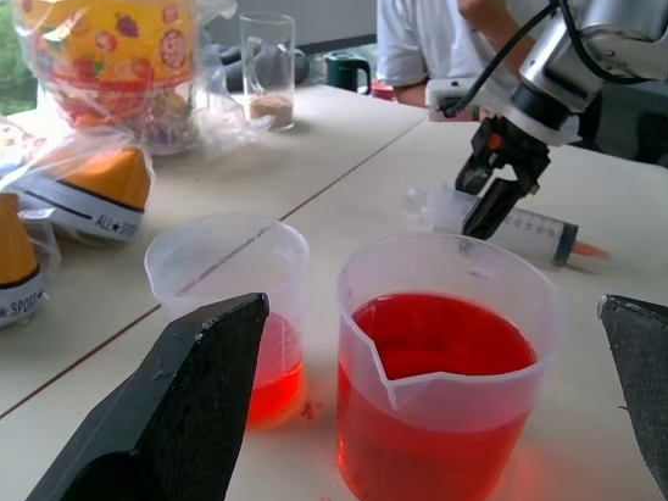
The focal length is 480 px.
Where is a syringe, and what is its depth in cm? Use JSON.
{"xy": [532, 235], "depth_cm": 40.7}
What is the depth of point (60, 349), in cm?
28.2
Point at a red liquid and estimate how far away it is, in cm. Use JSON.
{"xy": [454, 343], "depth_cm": 23.8}
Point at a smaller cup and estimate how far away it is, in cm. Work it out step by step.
Location: (278, 48)
Endpoints: (243, 70), (294, 70)
Span in pixels = 294 − 243 = 51 px
Actual span ≈ 6.3 cm
Distance from the camera = focal length × actual span / span in pixels = 480 × 6.3 / 51 = 59.3 cm
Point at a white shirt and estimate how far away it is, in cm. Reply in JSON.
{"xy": [427, 40], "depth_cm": 97.7}
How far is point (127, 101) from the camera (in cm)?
44.8
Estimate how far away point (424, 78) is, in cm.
104.9
